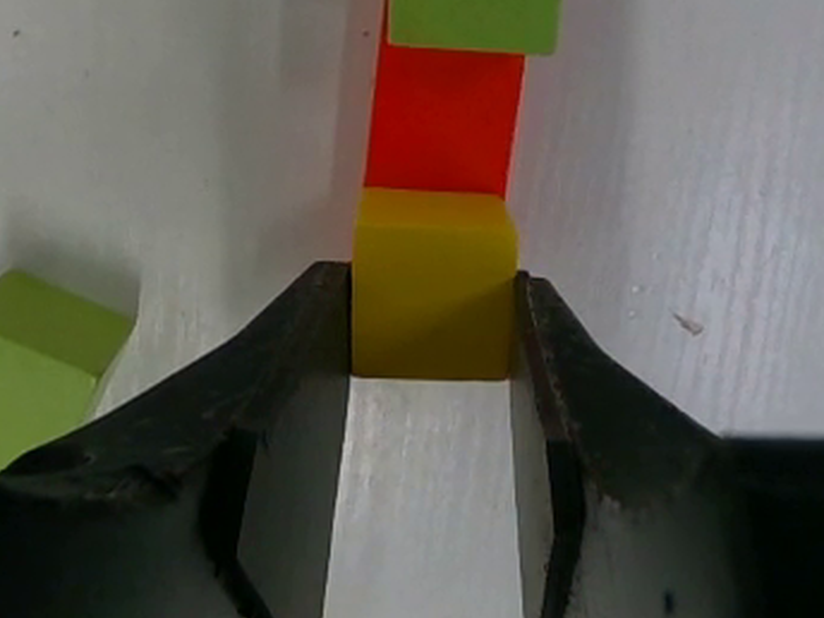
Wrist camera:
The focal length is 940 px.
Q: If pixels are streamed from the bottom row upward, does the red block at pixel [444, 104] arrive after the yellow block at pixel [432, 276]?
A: yes
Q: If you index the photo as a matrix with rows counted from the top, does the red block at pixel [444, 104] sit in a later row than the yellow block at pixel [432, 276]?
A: no
